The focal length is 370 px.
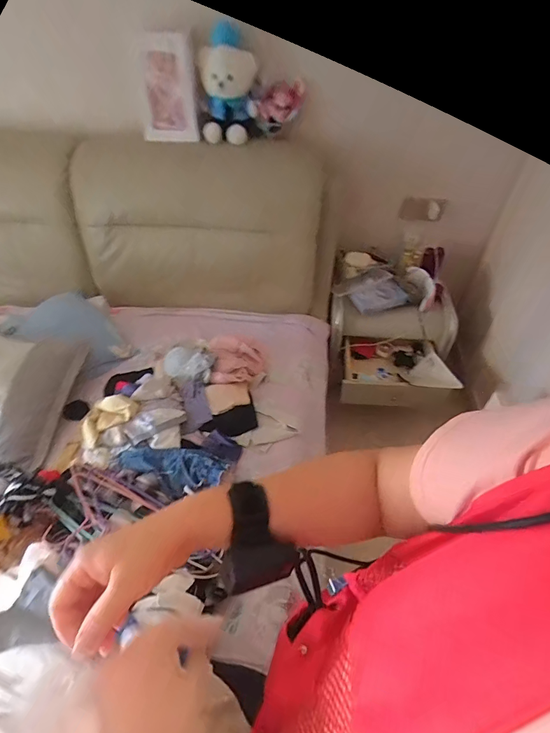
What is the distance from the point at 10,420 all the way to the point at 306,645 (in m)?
1.06

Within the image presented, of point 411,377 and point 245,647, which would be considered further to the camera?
point 411,377

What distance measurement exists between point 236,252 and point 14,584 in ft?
3.91

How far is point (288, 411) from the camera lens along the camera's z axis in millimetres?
1244

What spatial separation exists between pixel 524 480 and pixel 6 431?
49.03 inches

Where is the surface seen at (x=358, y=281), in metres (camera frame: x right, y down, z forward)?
(0.372, -0.378, 1.645)

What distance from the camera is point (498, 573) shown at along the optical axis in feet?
0.68

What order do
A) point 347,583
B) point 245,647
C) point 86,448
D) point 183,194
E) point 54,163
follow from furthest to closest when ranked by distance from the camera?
point 54,163 → point 183,194 → point 86,448 → point 245,647 → point 347,583

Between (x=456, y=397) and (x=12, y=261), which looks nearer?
(x=456, y=397)

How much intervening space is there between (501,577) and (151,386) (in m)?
1.05

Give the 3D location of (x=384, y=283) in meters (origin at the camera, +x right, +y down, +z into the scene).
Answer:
(0.470, -0.356, 1.586)

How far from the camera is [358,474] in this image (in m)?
0.38

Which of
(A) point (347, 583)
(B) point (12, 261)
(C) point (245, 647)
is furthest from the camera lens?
(B) point (12, 261)

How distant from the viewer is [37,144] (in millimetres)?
1318

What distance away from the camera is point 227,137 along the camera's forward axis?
1.44m

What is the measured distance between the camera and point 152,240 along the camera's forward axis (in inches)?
56.76

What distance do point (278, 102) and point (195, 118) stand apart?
0.32 meters

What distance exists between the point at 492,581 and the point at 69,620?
325 mm

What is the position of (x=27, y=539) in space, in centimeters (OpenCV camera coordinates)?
(-56.1, 39.3, 84.0)

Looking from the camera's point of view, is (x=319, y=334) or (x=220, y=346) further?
(x=319, y=334)

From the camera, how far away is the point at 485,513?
253 mm

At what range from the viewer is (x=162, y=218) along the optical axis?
133.4cm

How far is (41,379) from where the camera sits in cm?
110.5
